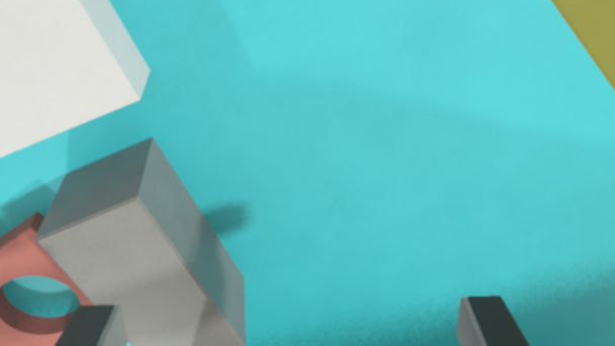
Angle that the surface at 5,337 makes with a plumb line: 90°
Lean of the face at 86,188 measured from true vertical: 0°
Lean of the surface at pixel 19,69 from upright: 90°
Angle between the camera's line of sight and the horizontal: 57°
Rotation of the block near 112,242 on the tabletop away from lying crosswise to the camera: 68°
